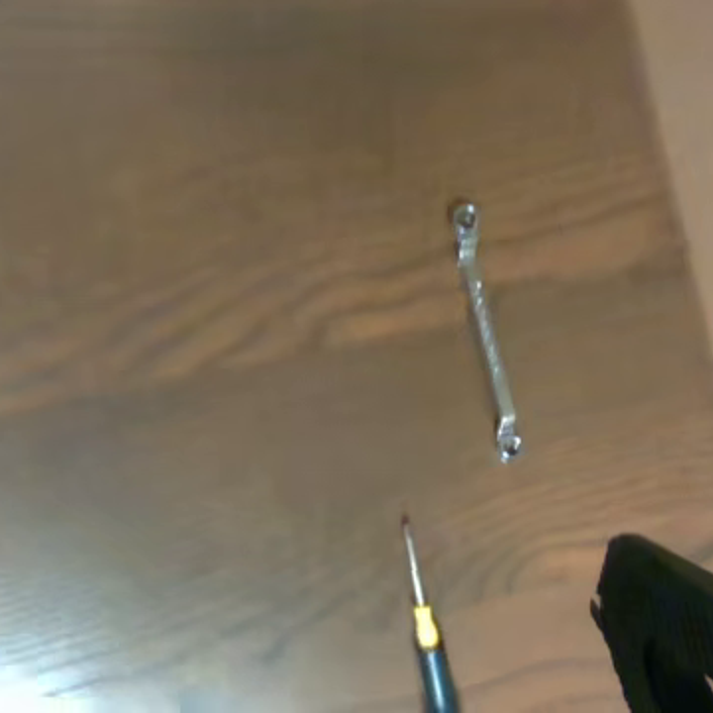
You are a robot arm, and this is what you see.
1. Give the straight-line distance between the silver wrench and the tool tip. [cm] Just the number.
37.0
